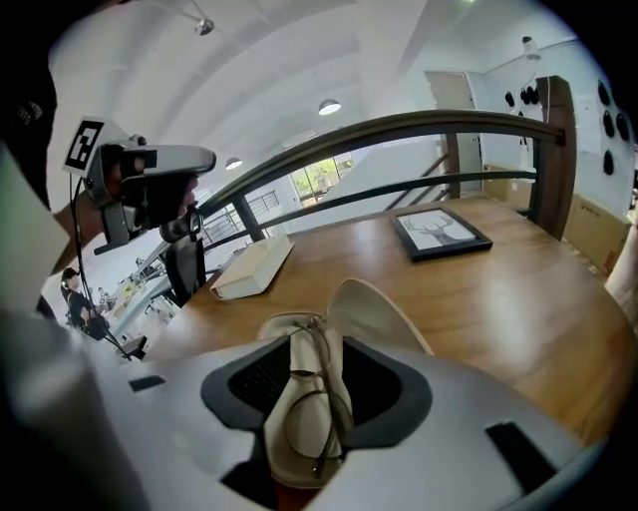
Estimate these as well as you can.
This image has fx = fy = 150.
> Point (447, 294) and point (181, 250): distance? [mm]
758 mm
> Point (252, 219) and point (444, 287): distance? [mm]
738 mm
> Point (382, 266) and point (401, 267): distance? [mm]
31 mm
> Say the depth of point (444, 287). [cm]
16.3 cm
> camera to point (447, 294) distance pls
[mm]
154 mm
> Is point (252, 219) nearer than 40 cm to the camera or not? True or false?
false
